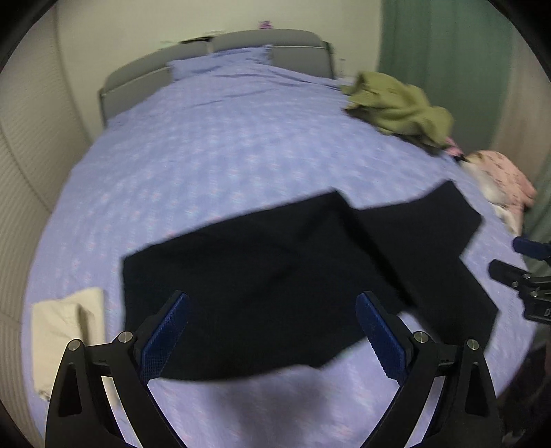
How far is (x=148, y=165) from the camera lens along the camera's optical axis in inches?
21.67

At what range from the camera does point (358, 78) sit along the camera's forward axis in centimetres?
83.9

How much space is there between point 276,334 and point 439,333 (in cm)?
29.5

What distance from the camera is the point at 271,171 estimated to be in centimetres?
49.0

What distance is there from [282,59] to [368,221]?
139.2 cm

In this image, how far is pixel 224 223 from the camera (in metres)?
0.375

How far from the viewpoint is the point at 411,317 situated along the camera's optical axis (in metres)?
0.287

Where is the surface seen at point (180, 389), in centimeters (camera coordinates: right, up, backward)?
(-14.0, -23.7, -23.6)

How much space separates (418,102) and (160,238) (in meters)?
0.973

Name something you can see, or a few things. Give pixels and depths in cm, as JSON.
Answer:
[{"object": "lilac rose-striped bedsheet", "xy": [214, 145], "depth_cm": 58.0}]

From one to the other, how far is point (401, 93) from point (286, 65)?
34.80 inches

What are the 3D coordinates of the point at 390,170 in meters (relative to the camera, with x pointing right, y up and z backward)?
(0.325, 0.176, -0.502)

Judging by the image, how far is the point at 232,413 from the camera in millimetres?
220

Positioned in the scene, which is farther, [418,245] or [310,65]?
[310,65]

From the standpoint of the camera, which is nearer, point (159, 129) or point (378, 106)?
point (378, 106)

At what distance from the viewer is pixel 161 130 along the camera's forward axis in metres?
0.705

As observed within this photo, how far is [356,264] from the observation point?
1.104 ft

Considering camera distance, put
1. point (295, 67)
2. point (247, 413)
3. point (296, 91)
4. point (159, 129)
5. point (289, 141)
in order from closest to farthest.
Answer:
point (247, 413) < point (289, 141) < point (159, 129) < point (296, 91) < point (295, 67)
